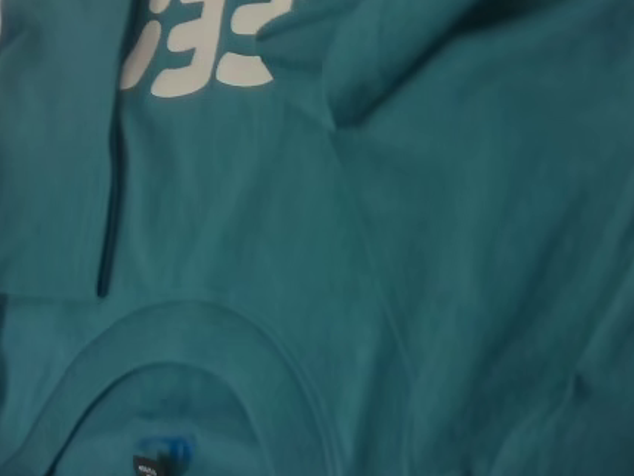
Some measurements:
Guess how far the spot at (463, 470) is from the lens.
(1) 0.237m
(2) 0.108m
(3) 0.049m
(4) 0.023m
1
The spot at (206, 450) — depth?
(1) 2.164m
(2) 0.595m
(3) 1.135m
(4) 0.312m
4
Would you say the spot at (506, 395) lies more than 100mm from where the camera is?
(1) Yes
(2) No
1
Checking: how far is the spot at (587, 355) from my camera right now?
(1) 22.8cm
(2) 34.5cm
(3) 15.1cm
1
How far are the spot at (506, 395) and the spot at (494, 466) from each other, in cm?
1.9cm.
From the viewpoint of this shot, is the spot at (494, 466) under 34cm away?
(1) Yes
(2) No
1
